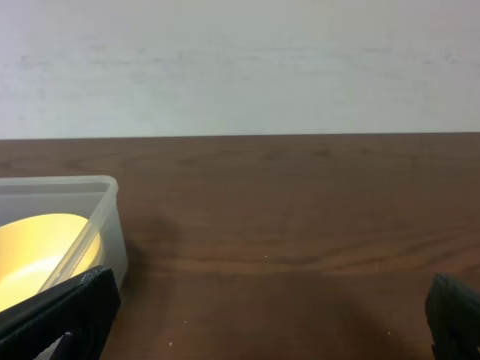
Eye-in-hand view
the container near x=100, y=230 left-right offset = Left by 13.9 cm
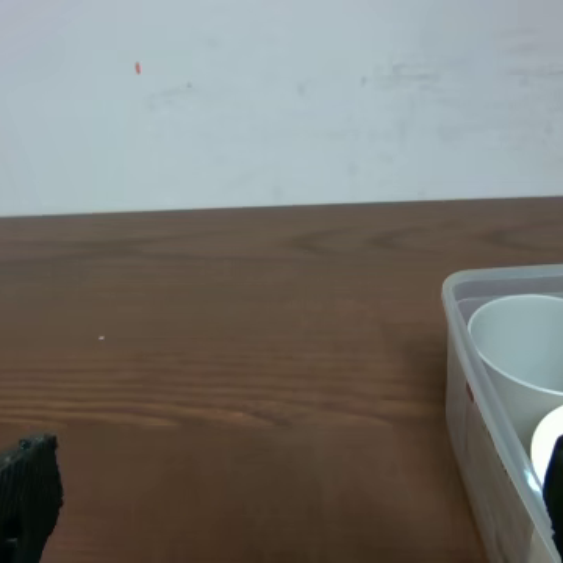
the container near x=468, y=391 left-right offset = Right by 7.3 cm
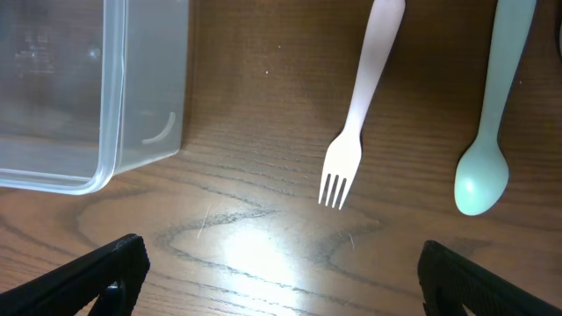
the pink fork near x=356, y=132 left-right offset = Right by 5.8 cm
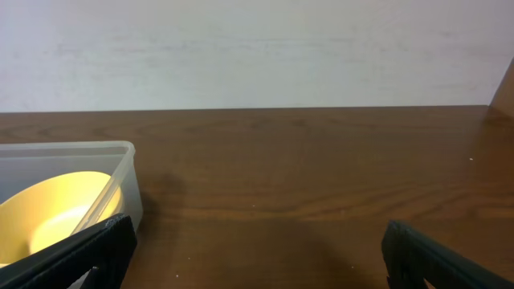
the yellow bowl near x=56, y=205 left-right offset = Left by 22.7 cm
